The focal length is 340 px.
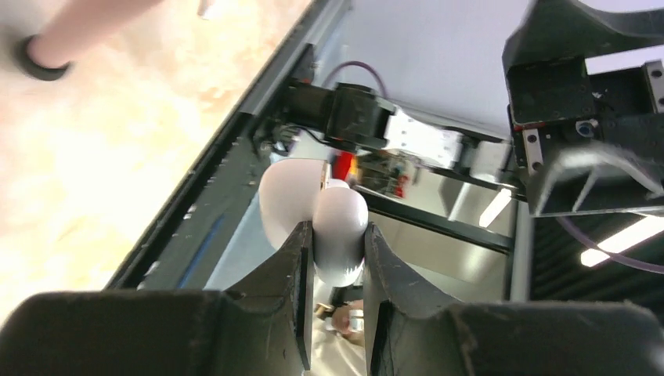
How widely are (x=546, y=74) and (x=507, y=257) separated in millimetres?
4938

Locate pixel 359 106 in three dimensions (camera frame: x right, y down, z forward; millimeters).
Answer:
(28, -105, 437)

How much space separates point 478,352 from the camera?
34mm

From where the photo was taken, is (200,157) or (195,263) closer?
(200,157)

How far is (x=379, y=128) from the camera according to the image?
0.454 m

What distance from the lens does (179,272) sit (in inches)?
14.30

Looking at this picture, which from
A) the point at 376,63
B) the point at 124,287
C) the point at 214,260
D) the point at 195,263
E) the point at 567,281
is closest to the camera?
the point at 124,287

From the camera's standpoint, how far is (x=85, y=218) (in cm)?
22.9

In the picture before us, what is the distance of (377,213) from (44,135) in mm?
4788

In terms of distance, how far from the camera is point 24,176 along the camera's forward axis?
184 mm

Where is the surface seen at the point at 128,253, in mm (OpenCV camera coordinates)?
(-176, 55, 282)

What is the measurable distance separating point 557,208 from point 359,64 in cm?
63.4

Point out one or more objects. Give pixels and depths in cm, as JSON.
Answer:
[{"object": "white earbud", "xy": [338, 212], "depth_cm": 12.8}]

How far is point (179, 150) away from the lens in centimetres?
30.5

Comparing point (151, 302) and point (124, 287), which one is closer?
point (151, 302)

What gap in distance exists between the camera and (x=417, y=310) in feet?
0.211

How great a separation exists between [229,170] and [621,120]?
0.363m

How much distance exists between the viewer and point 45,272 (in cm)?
21.2
